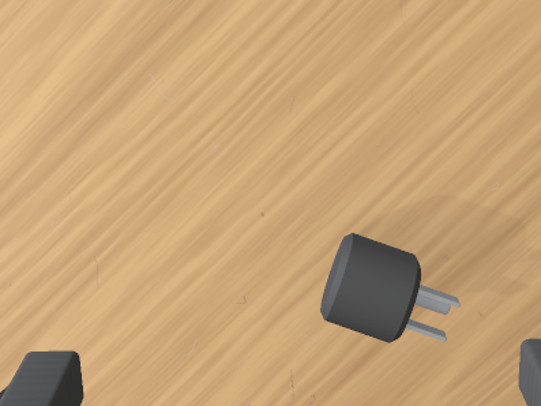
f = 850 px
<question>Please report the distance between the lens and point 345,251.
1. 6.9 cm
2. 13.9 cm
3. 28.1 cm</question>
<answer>3.</answer>
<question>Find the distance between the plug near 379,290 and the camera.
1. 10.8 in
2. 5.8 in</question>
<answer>1.</answer>
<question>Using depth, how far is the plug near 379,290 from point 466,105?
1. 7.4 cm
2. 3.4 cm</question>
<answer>1.</answer>
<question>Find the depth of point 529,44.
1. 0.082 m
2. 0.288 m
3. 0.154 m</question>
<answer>2.</answer>
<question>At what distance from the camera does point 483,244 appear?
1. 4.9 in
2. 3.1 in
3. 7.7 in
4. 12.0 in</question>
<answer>4.</answer>
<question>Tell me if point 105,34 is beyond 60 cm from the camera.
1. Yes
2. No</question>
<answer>2.</answer>
